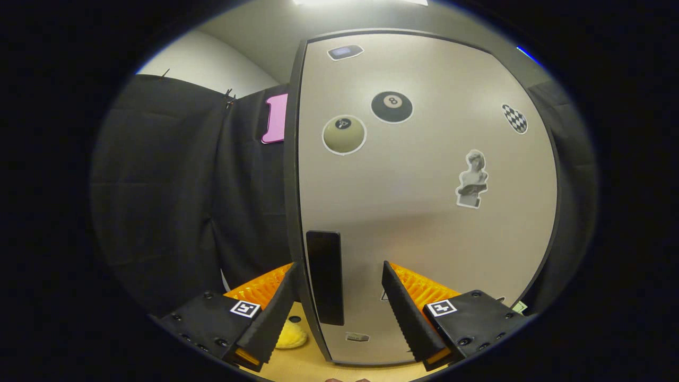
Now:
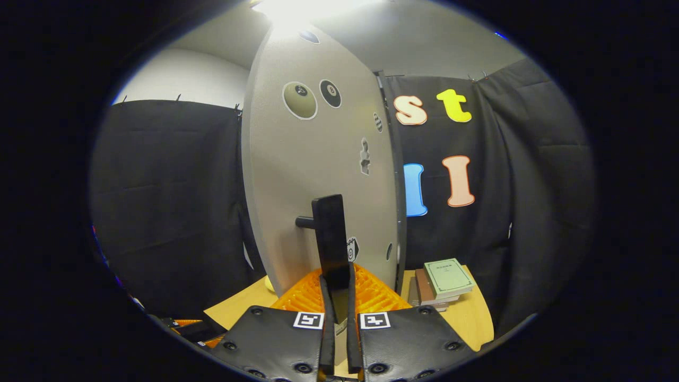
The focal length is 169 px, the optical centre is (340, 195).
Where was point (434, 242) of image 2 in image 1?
hidden
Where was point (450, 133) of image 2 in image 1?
hidden
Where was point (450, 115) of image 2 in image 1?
hidden
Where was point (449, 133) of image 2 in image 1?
hidden
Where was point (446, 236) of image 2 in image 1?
hidden
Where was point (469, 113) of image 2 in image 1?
hidden
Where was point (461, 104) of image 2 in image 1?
hidden
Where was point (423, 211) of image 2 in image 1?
hidden
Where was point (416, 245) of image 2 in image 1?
hidden
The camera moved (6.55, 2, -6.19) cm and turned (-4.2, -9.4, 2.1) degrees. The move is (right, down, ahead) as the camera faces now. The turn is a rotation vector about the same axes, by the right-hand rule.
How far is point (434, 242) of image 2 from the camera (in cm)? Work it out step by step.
Match in image 1: hidden, so can't triangulate
Depth ≈ 78.8 cm
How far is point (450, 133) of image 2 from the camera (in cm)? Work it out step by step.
Match in image 1: hidden, so can't triangulate
Depth ≈ 75.0 cm
